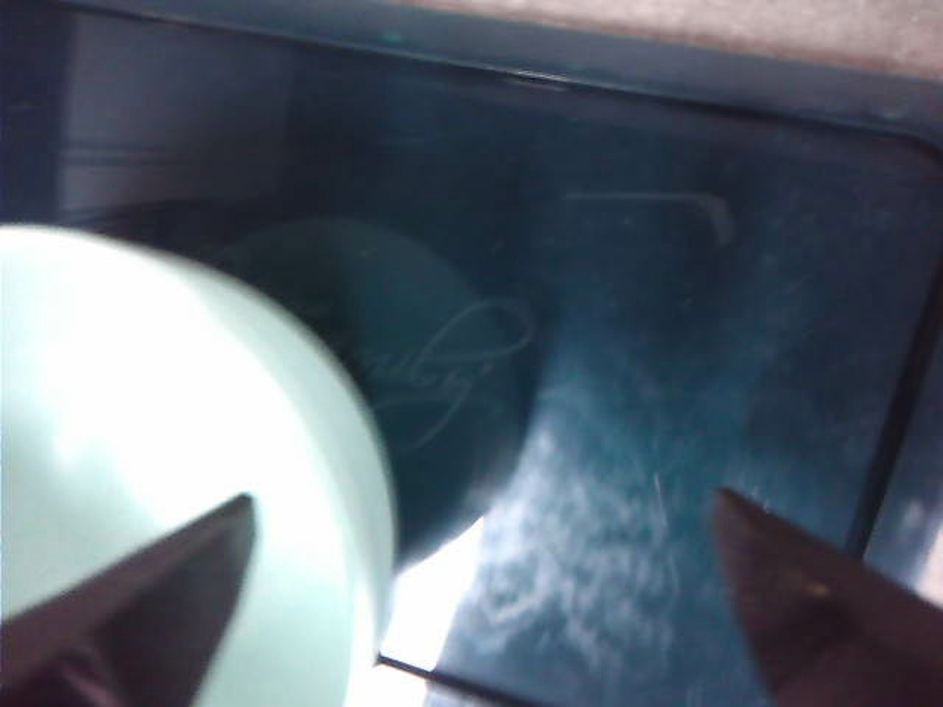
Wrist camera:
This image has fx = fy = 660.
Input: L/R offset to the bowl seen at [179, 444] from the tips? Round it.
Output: 3 inches to the left
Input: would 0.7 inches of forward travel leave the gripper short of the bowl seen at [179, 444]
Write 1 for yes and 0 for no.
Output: 1
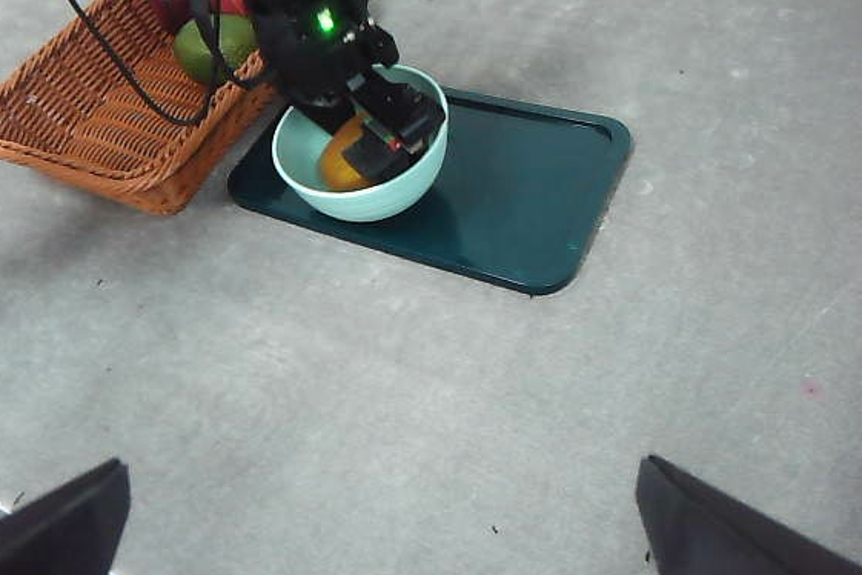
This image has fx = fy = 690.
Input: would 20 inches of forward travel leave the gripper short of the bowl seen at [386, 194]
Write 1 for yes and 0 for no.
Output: 0
